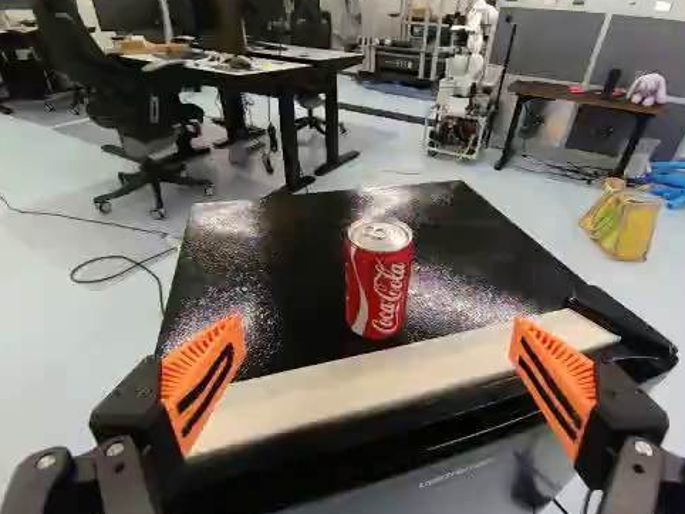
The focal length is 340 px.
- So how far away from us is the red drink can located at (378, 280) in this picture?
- 0.278 meters
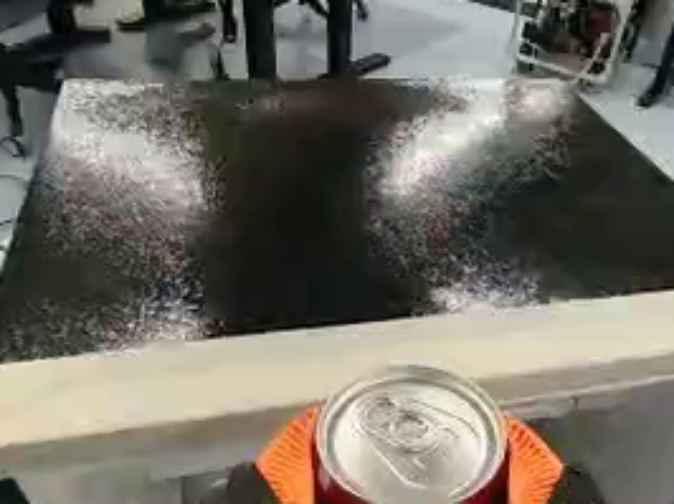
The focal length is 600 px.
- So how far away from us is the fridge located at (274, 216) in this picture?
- 0.418 meters
